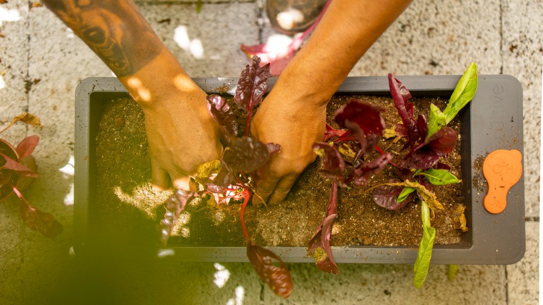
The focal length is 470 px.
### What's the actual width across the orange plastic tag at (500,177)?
0.049 m

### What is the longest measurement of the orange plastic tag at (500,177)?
0.088 m

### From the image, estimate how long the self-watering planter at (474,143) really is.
0.620 m

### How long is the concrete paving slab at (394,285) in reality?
0.419 m

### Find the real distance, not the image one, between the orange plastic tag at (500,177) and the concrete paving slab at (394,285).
0.283 m

